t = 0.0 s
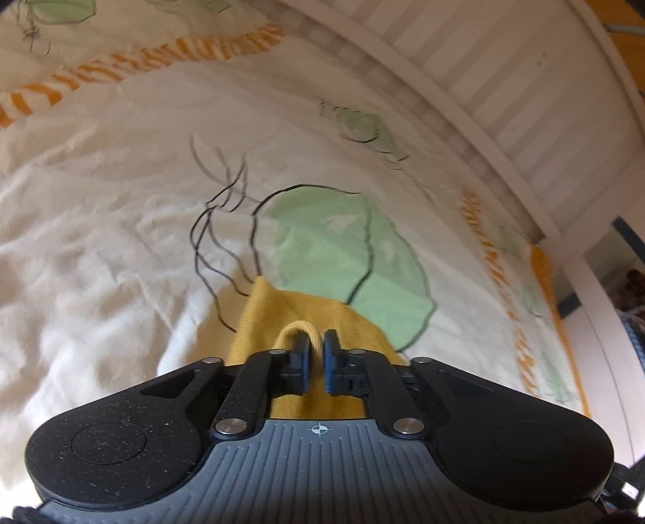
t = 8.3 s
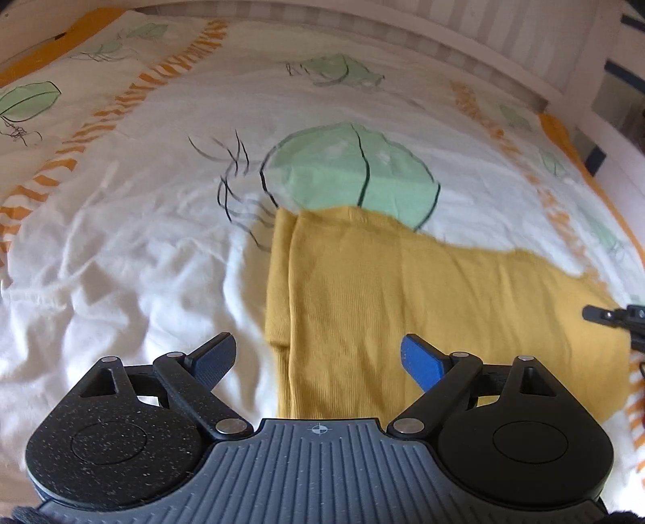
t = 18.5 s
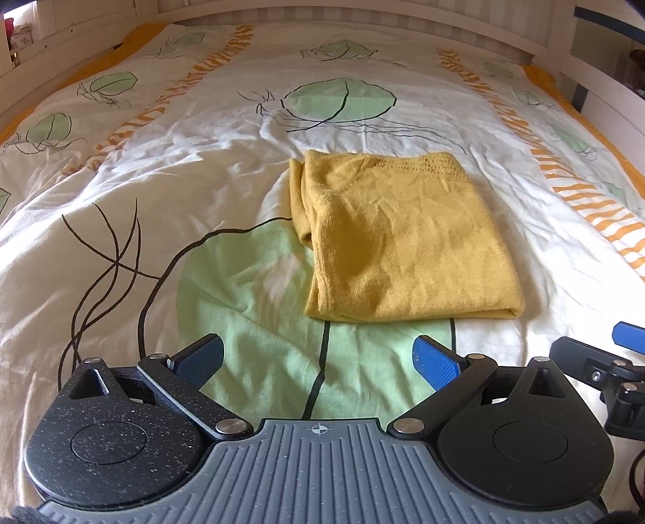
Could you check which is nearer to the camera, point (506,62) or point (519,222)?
Point (519,222).

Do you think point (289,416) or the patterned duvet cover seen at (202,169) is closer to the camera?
Point (289,416).

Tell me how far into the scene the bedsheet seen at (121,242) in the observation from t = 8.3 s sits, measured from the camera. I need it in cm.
21.9 cm.

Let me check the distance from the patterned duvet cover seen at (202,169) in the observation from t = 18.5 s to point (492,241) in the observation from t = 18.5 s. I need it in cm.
29.6 cm.

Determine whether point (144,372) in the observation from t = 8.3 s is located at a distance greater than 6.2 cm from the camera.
Yes.

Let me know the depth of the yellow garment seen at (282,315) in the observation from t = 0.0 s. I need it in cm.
21.1 cm.

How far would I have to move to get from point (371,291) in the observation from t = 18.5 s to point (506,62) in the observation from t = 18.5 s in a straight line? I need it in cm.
132.6 cm.

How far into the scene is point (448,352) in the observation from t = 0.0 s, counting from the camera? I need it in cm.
31.0 cm.

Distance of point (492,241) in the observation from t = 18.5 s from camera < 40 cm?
Yes.

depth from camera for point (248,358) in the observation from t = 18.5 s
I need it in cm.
19.8 cm.

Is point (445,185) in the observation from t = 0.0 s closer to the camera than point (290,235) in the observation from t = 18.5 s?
No.

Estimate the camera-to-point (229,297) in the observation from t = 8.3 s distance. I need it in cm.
21.4 cm.

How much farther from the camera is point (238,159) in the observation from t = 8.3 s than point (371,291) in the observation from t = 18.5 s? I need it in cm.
11.6 cm.

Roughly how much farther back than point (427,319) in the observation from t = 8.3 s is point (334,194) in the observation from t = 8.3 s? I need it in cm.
9.4 cm.

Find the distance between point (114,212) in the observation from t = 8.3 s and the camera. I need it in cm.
23.8 cm.

